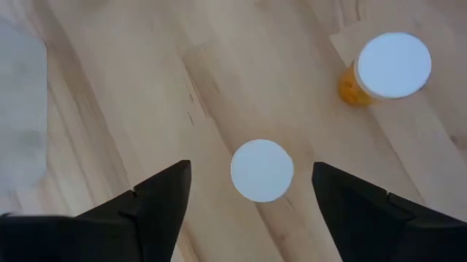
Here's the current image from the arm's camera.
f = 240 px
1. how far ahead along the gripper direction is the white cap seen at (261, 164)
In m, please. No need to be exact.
~0.06 m
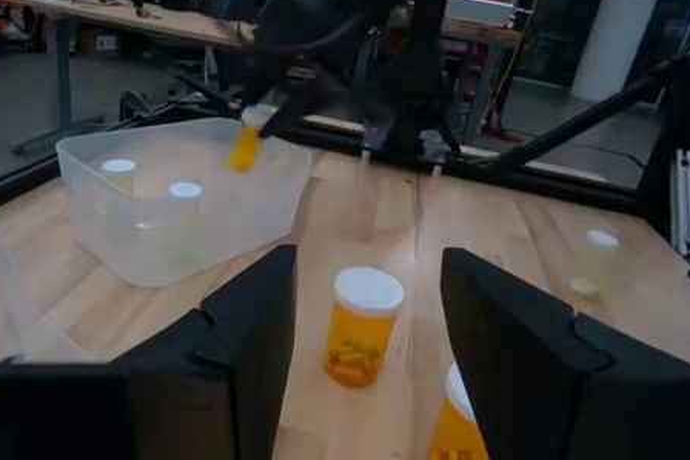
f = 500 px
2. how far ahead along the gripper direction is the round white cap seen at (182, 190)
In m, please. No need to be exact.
~0.29 m
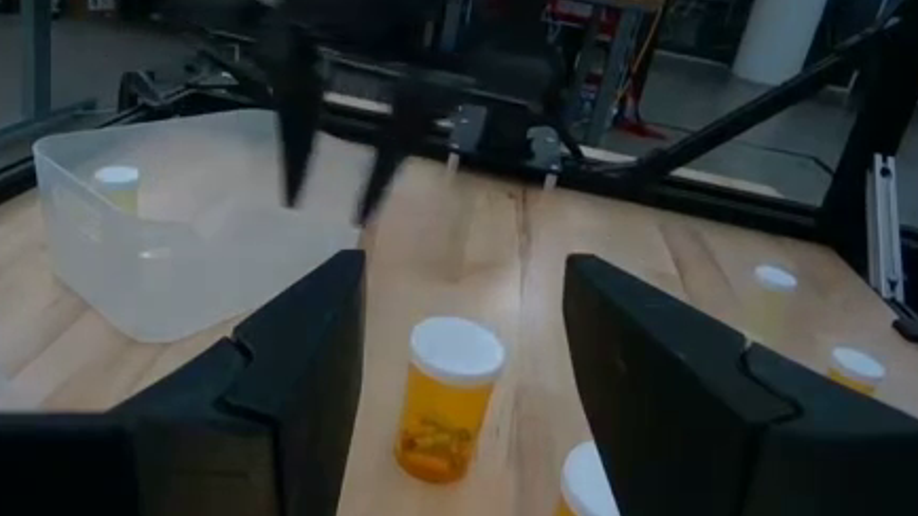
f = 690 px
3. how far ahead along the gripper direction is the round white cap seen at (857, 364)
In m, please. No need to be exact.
~0.23 m
